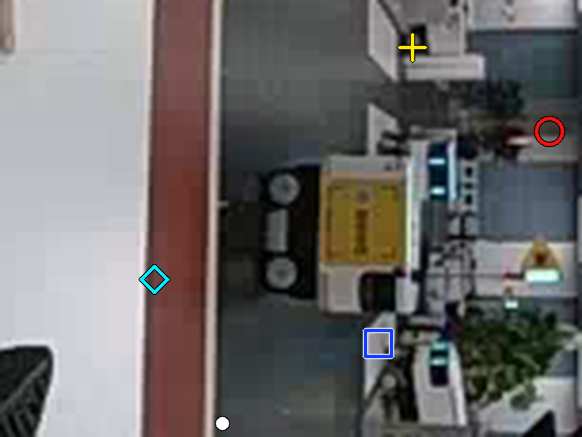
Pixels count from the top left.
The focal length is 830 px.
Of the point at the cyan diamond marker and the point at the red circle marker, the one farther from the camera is the point at the red circle marker.
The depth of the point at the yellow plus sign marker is 29 feet.
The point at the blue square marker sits 24 feet from the camera.
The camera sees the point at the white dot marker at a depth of 11 feet.
